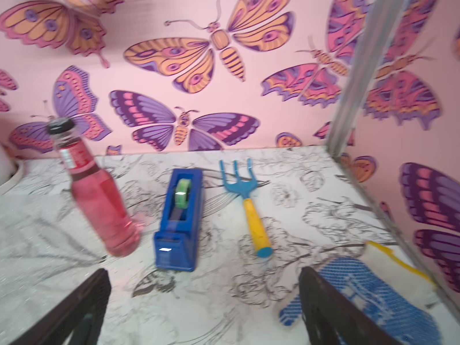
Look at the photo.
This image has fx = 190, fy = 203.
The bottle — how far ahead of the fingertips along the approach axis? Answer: 5.4 inches
